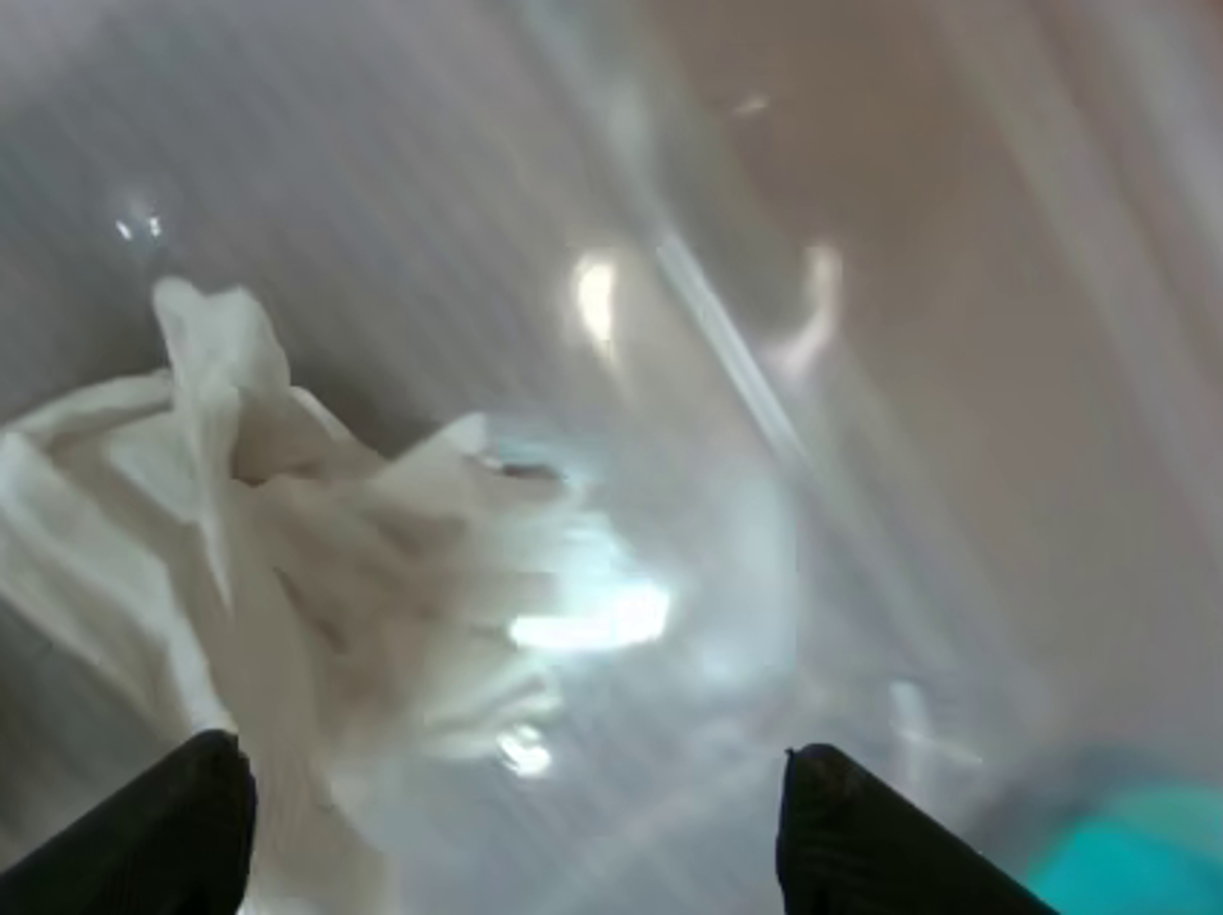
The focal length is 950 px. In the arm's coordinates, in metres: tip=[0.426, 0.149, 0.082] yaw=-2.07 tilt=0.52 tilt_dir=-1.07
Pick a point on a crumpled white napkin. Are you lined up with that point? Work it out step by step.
Crumpled white napkin: at (286, 576)
Spot straight below the gripper: (382, 618)
Offset right in the picture ≈ -0.018 m
Offset up in the picture ≈ 0.010 m
Picture right, in the arm's axes = (cos(yaw), sin(yaw)) = (cos(-2.07), sin(-2.07)) = (-0.479, -0.878)
Picture up, in the arm's axes = (-sin(yaw), cos(yaw)) = (0.878, -0.479)
Move = offset right × picture right + offset up × picture up = -0.018 × (-0.479, -0.878) + 0.010 × (0.878, -0.479) = (0.017, 0.011) m
Goal = tip + move = (0.426, 0.149) + (0.017, 0.011) = (0.443, 0.160) m
Distance to move = √(0.017² + 0.011²) = 0.02025 m
Lined up (within 0.02 m)? 0.02025 ≥ 0.02, so no
